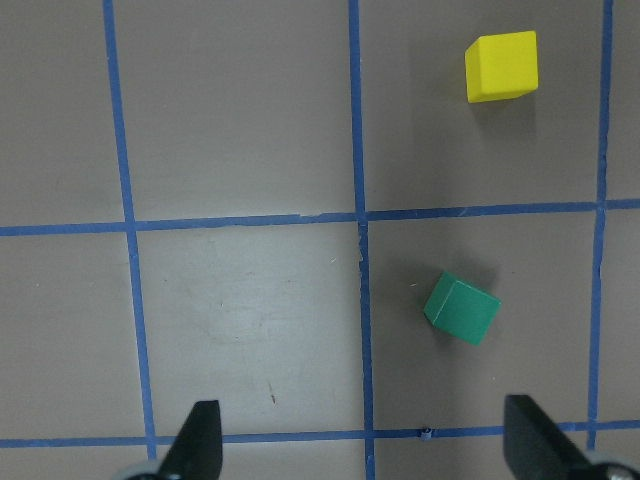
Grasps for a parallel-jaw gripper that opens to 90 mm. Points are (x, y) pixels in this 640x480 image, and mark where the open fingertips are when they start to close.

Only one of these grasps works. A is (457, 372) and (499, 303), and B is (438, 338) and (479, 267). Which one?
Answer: B

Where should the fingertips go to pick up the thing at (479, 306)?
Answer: [[420, 283], [498, 325]]

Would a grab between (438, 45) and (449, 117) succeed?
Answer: No

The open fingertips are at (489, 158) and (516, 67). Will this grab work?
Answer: No

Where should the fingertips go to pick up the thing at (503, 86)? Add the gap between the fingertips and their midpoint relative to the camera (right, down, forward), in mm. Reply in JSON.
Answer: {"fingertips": [[488, 117], [511, 22]], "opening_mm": 86, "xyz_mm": [160, -157, 435]}

